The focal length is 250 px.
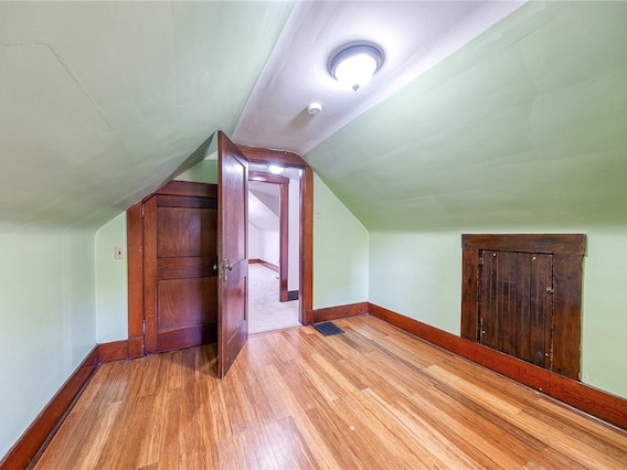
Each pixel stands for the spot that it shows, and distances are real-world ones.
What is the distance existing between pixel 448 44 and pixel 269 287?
4484 mm

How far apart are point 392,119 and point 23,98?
72.1 inches

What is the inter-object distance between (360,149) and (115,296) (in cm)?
249

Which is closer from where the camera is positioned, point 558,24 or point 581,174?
point 558,24

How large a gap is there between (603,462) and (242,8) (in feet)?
8.52

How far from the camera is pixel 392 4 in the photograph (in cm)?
107

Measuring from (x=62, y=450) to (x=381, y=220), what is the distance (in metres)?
3.05

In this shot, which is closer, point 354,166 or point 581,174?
point 581,174

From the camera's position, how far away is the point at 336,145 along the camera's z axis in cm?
239

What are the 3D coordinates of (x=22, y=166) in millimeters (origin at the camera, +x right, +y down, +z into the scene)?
(-920, -217, 737)

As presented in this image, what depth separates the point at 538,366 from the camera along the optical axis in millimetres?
1904

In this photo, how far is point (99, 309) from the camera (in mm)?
2018

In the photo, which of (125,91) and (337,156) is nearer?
(125,91)

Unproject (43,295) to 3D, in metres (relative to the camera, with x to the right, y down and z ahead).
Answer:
(-1.51, 0.34, 1.31)

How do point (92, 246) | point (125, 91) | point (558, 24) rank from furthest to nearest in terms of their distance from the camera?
point (92, 246) → point (558, 24) → point (125, 91)

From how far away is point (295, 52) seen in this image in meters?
1.30

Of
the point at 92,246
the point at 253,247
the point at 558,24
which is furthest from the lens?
the point at 253,247

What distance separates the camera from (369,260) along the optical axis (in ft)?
11.3

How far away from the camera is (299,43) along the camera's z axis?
1241 mm

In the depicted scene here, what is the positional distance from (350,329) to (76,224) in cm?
266

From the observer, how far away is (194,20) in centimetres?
75

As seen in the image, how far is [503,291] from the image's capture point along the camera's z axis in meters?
2.13

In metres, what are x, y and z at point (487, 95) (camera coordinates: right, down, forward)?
(0.90, -0.73, 1.38)
